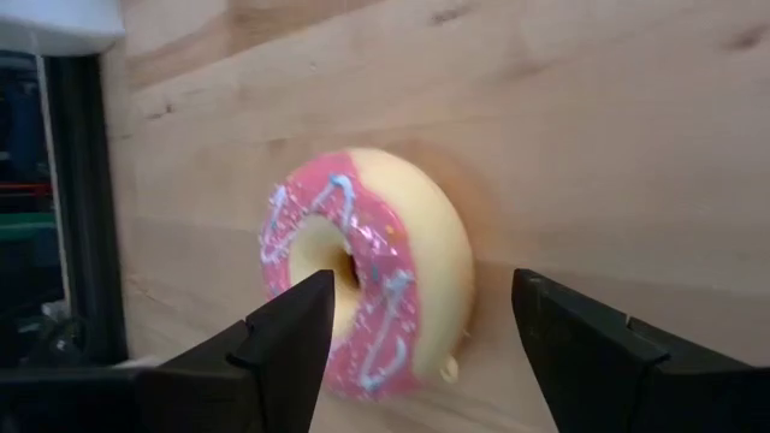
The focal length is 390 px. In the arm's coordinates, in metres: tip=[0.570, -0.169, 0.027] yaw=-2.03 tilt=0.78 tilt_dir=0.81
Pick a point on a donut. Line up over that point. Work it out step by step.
Donut: at (362, 221)
Going straight down, the gripper lands at: (426, 284)
Error right in the picture ≈ -0.018 m
Error up in the picture ≈ 0.017 m
Picture right, in the arm's axes = (cos(yaw), sin(yaw)) = (cos(-2.03), sin(-2.03)) = (-0.443, -0.896)
Picture up, in the arm's axes = (-sin(yaw), cos(yaw)) = (0.896, -0.443)
Move = error right × picture right + error up × picture up = -0.018 × (-0.443, -0.896) + 0.017 × (0.896, -0.443) = (0.023, 0.009) m
Goal = tip + move = (0.570, -0.169) + (0.023, 0.009) = (0.593, -0.160) m
Distance to move = √(0.023² + 0.009²) = 0.025 m
Lined up before moving (within 0.02 m)? 0.025 ≥ 0.02, so no
